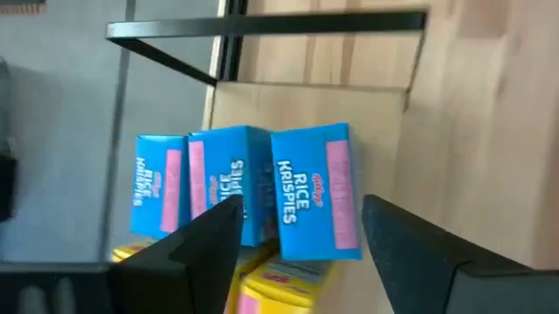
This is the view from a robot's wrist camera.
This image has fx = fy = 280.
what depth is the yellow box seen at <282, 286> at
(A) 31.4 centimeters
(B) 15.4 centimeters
(B) 15.4 centimeters
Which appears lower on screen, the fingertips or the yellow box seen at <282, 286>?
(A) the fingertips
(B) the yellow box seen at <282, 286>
(B) the yellow box seen at <282, 286>
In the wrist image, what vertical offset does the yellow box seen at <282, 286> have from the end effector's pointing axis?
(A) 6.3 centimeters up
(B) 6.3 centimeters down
(B) 6.3 centimeters down
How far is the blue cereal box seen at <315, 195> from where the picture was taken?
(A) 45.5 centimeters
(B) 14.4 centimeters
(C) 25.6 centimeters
(B) 14.4 centimeters
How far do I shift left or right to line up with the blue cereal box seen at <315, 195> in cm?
0.7 centimeters right
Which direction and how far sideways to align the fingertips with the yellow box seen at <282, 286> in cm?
1.0 centimeters left
